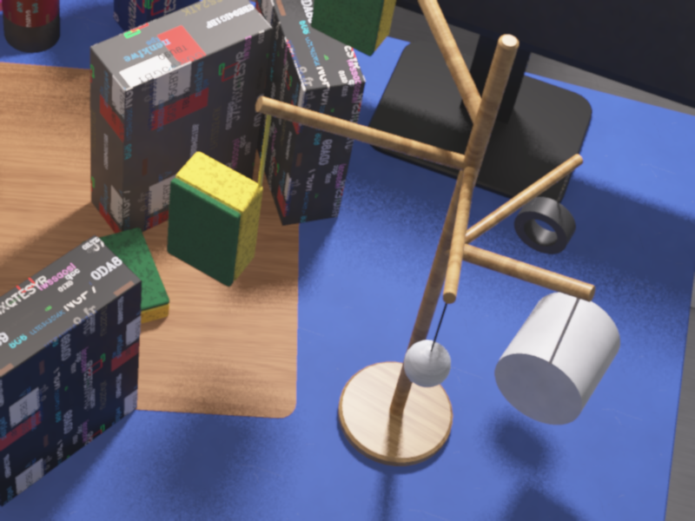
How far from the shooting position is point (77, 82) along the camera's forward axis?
5.505 feet

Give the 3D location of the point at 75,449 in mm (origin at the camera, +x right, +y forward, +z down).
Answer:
(-243, 1421, 169)

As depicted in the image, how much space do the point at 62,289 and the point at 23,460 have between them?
174 mm

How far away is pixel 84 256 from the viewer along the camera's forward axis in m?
1.300

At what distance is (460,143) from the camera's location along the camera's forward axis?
66.32 inches

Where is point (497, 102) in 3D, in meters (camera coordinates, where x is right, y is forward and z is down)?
(0.105, 1.118, -0.111)

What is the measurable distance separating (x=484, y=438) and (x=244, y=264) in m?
0.368

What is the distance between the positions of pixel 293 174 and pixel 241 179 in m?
0.355

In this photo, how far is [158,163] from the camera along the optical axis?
4.925 feet

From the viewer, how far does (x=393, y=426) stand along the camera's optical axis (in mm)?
1470

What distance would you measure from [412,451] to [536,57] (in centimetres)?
173.5

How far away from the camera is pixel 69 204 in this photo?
158.5 centimetres

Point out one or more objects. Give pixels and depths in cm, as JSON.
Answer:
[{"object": "sponge", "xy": [213, 219], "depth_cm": 117.8}]

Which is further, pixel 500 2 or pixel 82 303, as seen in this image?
pixel 500 2

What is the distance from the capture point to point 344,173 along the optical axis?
1558 millimetres

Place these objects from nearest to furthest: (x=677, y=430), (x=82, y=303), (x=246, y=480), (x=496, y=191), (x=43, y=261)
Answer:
(x=82, y=303)
(x=246, y=480)
(x=43, y=261)
(x=496, y=191)
(x=677, y=430)

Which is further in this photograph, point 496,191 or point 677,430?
point 677,430

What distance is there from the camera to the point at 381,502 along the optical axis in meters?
1.440
